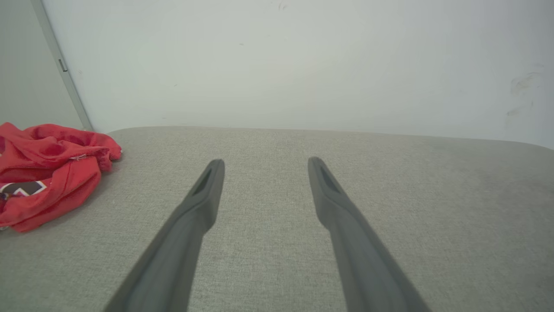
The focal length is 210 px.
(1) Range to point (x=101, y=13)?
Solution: Maybe 54.5 cm.
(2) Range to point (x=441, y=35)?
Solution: Maybe 54.2 cm.
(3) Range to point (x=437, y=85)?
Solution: Maybe 60.6 cm.
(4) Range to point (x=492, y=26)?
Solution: Maybe 52.1 cm.
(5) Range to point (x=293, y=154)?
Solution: Maybe 36.9 cm.
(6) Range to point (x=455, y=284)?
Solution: Maybe 18.8 cm.
